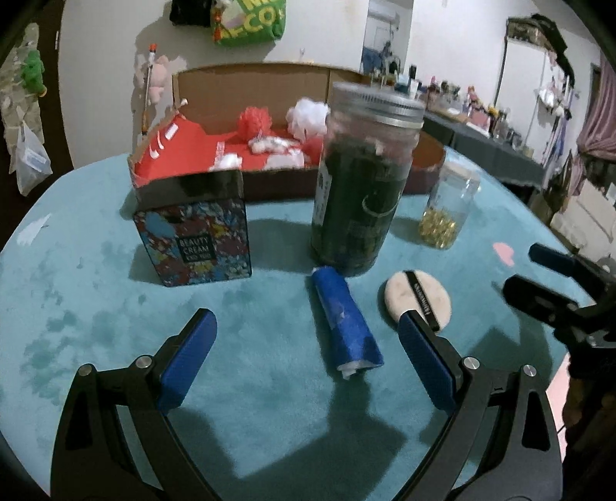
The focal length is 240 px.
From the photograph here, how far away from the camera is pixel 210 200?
0.392 feet

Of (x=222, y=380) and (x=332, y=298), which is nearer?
(x=222, y=380)

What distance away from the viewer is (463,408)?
0.140 feet

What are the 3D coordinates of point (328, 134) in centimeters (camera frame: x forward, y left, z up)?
(12.4, -1.3, 6.3)

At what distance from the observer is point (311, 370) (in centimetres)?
12.0

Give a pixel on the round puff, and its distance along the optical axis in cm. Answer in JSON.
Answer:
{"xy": [418, 299], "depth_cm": 14.7}

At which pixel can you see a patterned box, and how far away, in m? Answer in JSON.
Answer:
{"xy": [195, 231], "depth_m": 0.128}

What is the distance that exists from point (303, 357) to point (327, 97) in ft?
1.468

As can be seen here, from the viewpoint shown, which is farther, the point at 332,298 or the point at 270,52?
the point at 270,52

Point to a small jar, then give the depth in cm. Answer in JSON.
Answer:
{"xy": [449, 206], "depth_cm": 18.5}

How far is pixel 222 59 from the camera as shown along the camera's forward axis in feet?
2.733

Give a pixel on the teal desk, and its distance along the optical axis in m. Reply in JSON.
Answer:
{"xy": [116, 347], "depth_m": 0.107}

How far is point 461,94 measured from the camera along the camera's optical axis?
1.114m

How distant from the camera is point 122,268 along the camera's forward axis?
15.4 cm

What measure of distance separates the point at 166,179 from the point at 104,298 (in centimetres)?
10.5

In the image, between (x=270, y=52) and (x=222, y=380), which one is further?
(x=270, y=52)

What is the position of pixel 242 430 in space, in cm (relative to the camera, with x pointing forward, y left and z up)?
(9.0, 3.2, -9.3)

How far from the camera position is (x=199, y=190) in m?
0.125

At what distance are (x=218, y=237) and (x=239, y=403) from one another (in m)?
0.096

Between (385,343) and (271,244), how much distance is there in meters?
0.116

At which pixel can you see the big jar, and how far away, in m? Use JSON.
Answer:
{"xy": [364, 181], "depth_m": 0.124}

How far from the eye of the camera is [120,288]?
14.0cm

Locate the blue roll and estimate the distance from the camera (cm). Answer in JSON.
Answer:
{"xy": [345, 322], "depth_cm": 12.7}
